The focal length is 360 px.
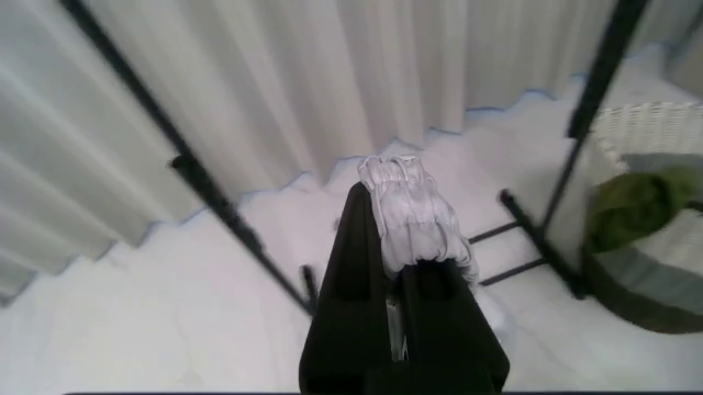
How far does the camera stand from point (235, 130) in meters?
1.204

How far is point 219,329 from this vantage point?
1139mm

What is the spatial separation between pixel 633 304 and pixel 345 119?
0.997 metres

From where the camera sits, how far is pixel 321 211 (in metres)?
1.345

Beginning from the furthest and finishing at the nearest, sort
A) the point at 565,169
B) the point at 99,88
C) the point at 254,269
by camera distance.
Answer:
the point at 254,269
the point at 99,88
the point at 565,169

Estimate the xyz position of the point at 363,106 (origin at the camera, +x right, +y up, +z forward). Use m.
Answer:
(0.060, 0.320, 1.247)

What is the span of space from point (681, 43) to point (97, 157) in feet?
7.297

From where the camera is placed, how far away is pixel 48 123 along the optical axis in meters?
1.018

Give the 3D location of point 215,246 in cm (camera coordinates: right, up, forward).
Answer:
(-48.8, -18.0, 134.5)

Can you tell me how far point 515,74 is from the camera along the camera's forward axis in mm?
1355

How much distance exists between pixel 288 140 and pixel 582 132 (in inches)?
36.28

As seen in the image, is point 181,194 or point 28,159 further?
point 181,194

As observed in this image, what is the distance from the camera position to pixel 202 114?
3.787 ft

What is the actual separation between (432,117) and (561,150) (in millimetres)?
482

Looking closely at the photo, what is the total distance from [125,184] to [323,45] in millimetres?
829

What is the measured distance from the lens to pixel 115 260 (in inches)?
54.75

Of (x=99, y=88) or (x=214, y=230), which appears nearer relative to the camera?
(x=99, y=88)

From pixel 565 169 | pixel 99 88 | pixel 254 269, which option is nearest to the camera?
pixel 565 169

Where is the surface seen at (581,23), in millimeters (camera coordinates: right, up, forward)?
(815, 606, 1214)

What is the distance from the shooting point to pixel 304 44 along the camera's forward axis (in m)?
1.082

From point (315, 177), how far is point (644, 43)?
146.9 cm

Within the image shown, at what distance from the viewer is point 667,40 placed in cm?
145.9
